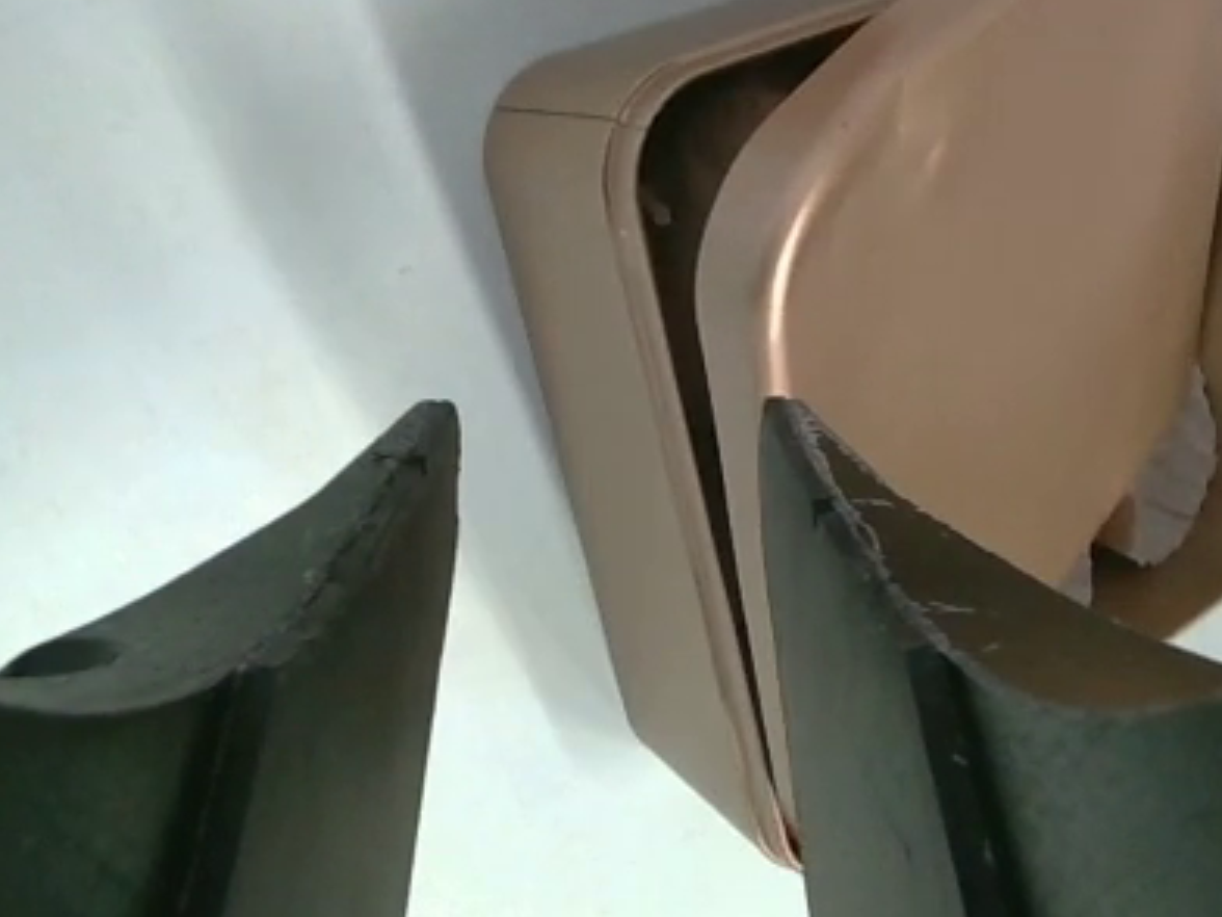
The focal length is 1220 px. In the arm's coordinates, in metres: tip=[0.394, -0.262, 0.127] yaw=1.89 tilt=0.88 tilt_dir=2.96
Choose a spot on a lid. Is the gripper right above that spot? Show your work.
Lid: at (955, 257)
Spot straight below the gripper: (328, 304)
Offset right in the picture ≈ 0.081 m
Offset up in the picture ≈ 0.013 m
Picture right, in the arm's axes = (cos(yaw), sin(yaw)) = (cos(1.89), sin(1.89)) = (-0.314, 0.949)
Picture up, in the arm's axes = (-sin(yaw), cos(yaw)) = (-0.949, -0.314)
Move = offset right × picture right + offset up × picture up = 0.081 × (-0.314, 0.949) + 0.013 × (-0.949, -0.314) = (-0.038, 0.073) m
New position = tip + move = (0.394, -0.262) + (-0.038, 0.073) = (0.356, -0.189) m
Distance to move = √((-0.038)² + 0.073²) = 0.082 m
Lined up (within 0.02 m)? 0.082 ≥ 0.02, so no
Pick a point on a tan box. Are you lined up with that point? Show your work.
Tan box: at (933, 194)
Spot straight below the gripper: (328, 304)
Offset right in the picture ≈ 0.070 m
Offset up in the picture ≈ 0.024 m
Picture right, in the arm's axes = (cos(yaw), sin(yaw)) = (cos(1.89), sin(1.89)) = (-0.314, 0.949)
Picture up, in the arm's axes = (-sin(yaw), cos(yaw)) = (-0.949, -0.314)
Move = offset right × picture right + offset up × picture up = 0.070 × (-0.314, 0.949) + 0.024 × (-0.949, -0.314) = (-0.045, 0.059) m
New position = tip + move = (0.394, -0.262) + (-0.045, 0.059) = (0.349, -0.203) m
Distance to move = √((-0.045)² + 0.059²) = 0.074 m
Lined up (within 0.02 m)? 0.074 ≥ 0.02, so no
